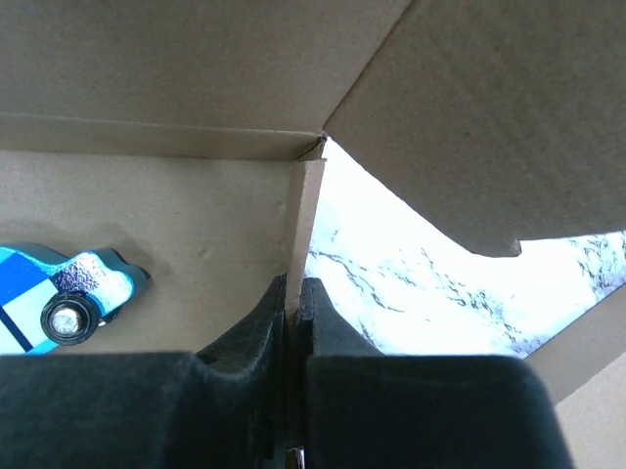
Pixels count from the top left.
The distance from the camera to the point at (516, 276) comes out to 182 millimetres.
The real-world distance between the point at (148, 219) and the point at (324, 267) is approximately 71 millimetres.
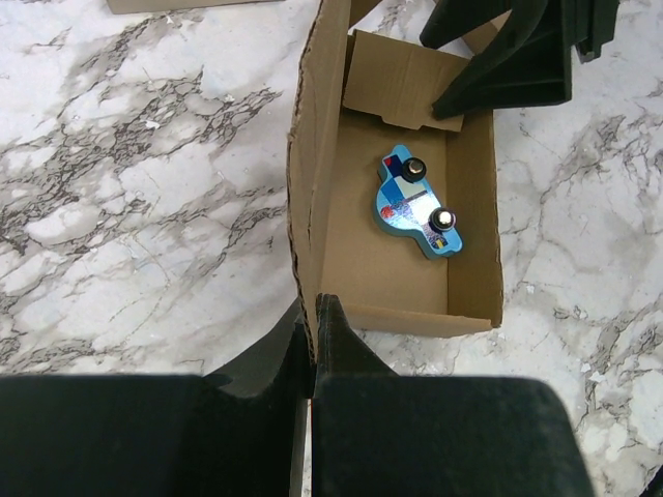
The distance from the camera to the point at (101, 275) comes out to 240 millimetres.
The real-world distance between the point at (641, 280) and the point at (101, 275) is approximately 392 millimetres.
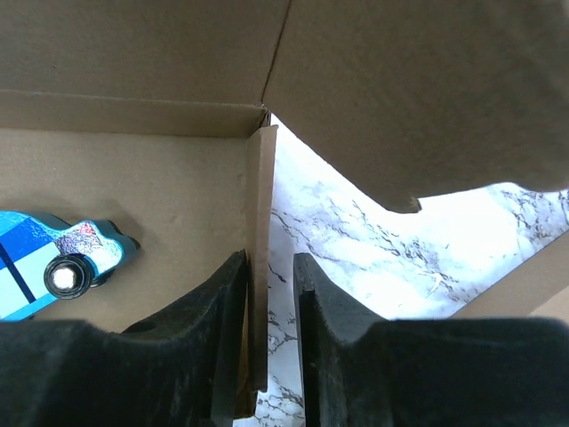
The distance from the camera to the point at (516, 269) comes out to 180 millimetres.
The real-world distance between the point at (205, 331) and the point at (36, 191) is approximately 117 millimetres.
